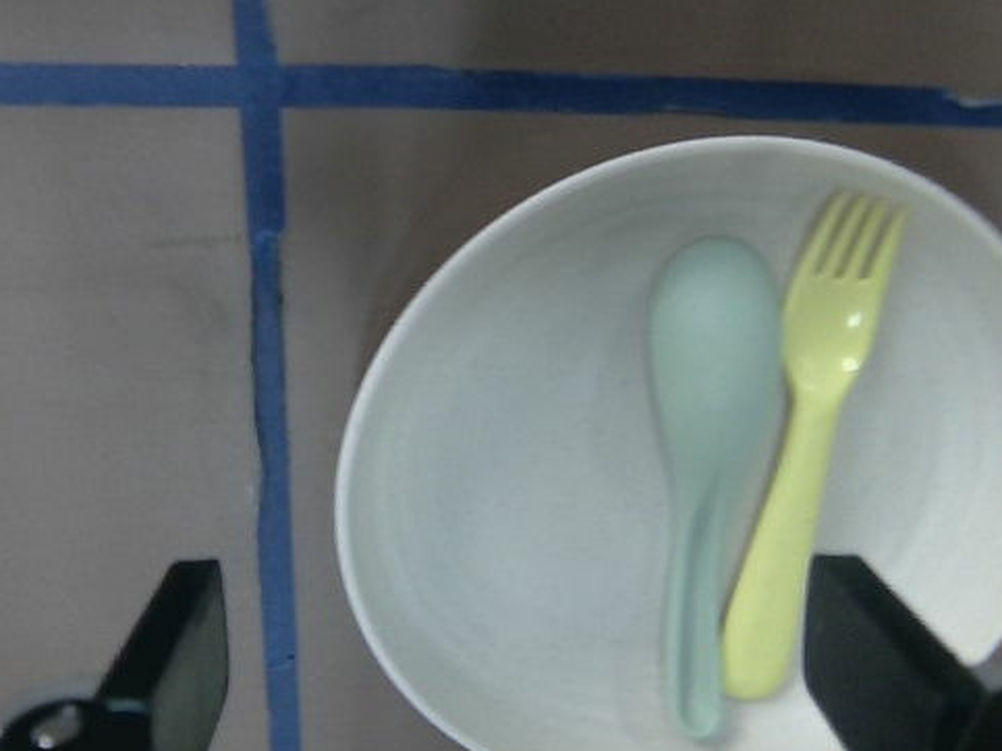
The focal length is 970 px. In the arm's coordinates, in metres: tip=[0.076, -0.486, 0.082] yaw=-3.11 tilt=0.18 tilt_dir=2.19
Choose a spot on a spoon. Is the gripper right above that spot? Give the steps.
Spoon: at (714, 312)
Spot straight below the gripper: (456, 357)
Error right in the picture ≈ 0.067 m
Error up in the picture ≈ 0.009 m
Picture right, in the arm's axes = (cos(yaw), sin(yaw)) = (cos(-3.11), sin(-3.11)) = (-1.000, -0.032)
Picture up, in the arm's axes = (-sin(yaw), cos(yaw)) = (0.032, -1.000)
Move = error right * picture right + error up * picture up = 0.067 * (-1.000, -0.032) + 0.009 * (0.032, -1.000) = (-0.067, -0.011) m
Target = tip + move = (0.076, -0.486) + (-0.067, -0.011) = (0.009, -0.497) m
Length of the move = sqrt((-0.067)^2 + (-0.011)^2) = 0.068 m
Lined up (within 0.02 m)? 0.068 >= 0.02, so no
